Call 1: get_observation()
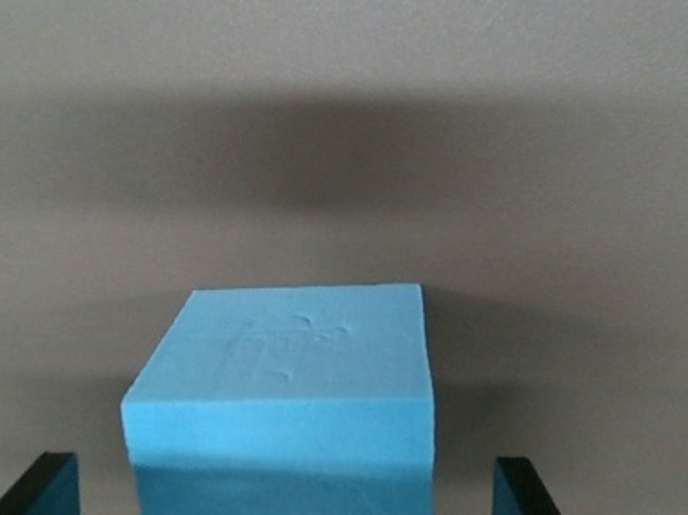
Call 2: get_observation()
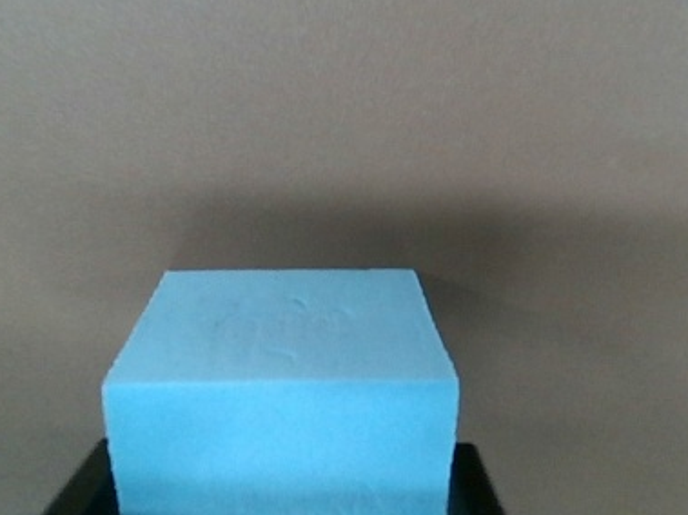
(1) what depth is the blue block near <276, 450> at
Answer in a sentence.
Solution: The camera is separated from the blue block near <276, 450> by 12.7 cm.
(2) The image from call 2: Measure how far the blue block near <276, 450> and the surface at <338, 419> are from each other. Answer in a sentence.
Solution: From the blue block near <276, 450> to the surface at <338, 419> it is 1.2 cm.
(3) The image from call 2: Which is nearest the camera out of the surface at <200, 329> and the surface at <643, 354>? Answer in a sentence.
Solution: Between the surface at <200, 329> and the surface at <643, 354>, the one that comes first in depth is the surface at <200, 329>.
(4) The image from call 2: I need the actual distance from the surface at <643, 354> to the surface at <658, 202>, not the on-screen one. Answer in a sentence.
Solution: Measured in 3D, the distance from the surface at <643, 354> to the surface at <658, 202> is 4.1 cm.
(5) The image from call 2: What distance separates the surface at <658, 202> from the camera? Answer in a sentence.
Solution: Measured from the camera, the surface at <658, 202> is 17.5 cm away.
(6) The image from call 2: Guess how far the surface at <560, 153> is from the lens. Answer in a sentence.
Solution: The z-distance from the camera to the surface at <560, 153> is 17.0 cm.
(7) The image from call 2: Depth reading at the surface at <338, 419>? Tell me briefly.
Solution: The camera depth at the surface at <338, 419> is 12.6 cm.
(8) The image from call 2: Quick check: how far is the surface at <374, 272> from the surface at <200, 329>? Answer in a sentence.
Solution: The distance separating the surface at <374, 272> and the surface at <200, 329> is roughly 4.5 cm.
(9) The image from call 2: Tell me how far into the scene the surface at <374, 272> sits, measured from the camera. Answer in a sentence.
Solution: Relative to the camera, the surface at <374, 272> sits at a depth of 16.6 cm.
